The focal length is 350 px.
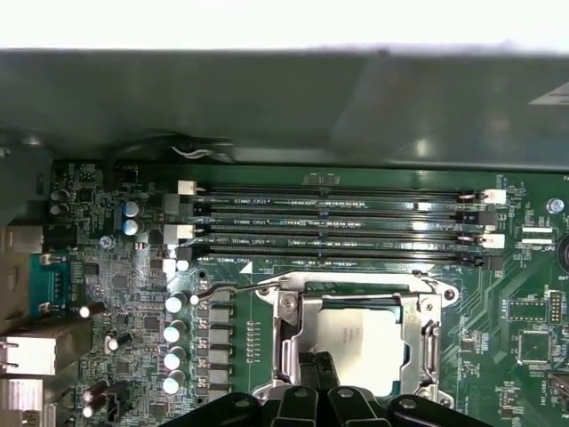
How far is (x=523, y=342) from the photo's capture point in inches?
7.01

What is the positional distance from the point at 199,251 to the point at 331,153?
8.0cm

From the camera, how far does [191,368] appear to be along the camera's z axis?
7.14 inches

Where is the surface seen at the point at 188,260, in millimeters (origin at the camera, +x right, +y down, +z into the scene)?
(-44, 19, 161)

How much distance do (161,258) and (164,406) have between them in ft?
0.26

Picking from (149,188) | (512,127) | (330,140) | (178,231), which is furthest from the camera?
(149,188)

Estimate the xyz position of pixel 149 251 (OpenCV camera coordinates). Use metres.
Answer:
(-0.070, 0.017, 0.181)

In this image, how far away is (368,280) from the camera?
17.7 cm

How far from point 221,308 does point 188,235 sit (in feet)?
0.14

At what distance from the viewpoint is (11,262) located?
0.16 meters

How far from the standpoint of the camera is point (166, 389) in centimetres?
17.3

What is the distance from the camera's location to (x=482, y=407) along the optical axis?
0.587 feet

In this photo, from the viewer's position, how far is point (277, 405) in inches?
3.98

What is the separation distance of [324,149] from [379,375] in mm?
113

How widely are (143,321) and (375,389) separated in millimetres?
122

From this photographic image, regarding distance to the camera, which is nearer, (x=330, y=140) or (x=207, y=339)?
(x=330, y=140)

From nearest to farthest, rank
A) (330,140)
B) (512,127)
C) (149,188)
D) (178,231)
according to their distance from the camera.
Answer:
(512,127) < (330,140) < (178,231) < (149,188)

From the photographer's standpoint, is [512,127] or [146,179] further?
[146,179]

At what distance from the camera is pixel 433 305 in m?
0.17

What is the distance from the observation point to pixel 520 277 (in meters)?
0.18

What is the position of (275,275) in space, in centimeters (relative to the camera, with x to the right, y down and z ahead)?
(-0.5, 2.9, 17.9)

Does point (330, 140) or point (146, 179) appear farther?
point (146, 179)

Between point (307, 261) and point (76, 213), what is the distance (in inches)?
4.83
